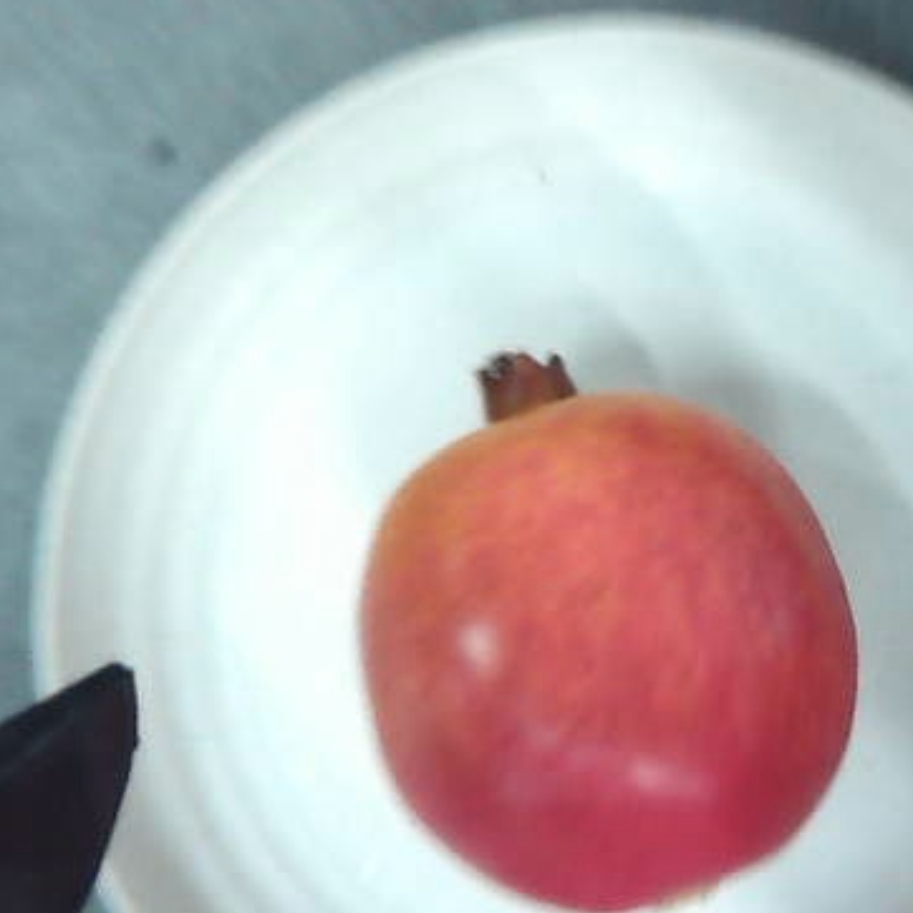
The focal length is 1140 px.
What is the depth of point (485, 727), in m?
0.146
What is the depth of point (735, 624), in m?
0.147
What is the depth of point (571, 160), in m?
0.220
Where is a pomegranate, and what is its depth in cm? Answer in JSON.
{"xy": [609, 624], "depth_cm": 14.5}
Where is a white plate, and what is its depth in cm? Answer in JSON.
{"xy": [709, 213], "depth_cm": 21.9}
